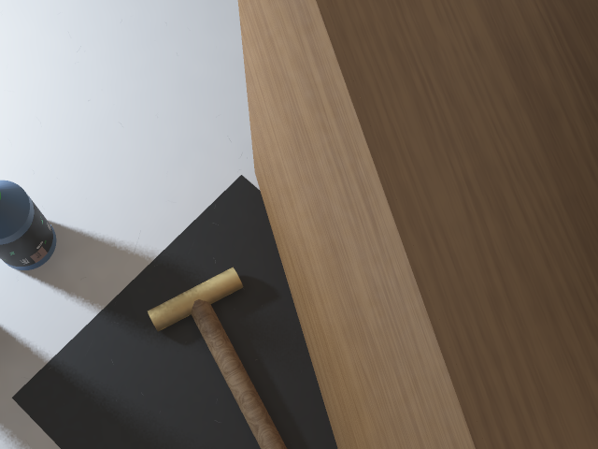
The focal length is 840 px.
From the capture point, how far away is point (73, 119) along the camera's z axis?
1.07 m

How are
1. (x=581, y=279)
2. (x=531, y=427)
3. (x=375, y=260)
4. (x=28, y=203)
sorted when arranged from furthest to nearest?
1. (x=28, y=203)
2. (x=375, y=260)
3. (x=581, y=279)
4. (x=531, y=427)

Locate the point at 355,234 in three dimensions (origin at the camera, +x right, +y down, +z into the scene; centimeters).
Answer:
(3.0, 0.5, 45.0)

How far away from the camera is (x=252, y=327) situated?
0.98 m

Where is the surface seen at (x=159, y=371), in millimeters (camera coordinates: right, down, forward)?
(-159, 167, 957)

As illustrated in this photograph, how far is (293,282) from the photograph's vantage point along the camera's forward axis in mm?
915

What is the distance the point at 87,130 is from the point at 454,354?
2.691 ft

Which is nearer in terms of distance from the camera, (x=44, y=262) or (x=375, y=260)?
(x=375, y=260)

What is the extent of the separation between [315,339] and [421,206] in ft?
1.67

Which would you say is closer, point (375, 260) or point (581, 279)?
point (581, 279)

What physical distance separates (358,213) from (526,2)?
12.8 centimetres

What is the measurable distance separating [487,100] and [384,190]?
0.208ft

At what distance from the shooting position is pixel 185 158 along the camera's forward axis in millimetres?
1050

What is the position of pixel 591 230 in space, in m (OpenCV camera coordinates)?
(0.122, 0.003, 0.349)

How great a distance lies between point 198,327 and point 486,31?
0.65 m

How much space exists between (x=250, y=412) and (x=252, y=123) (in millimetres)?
314

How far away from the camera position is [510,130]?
0.36m

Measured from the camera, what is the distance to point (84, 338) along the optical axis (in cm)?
97.0

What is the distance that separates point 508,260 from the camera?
34.4cm

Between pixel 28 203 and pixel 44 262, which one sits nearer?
pixel 28 203

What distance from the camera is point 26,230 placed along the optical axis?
0.91m

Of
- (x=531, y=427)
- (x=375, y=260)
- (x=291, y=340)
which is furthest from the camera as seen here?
(x=291, y=340)

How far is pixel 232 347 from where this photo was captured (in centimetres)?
94.8
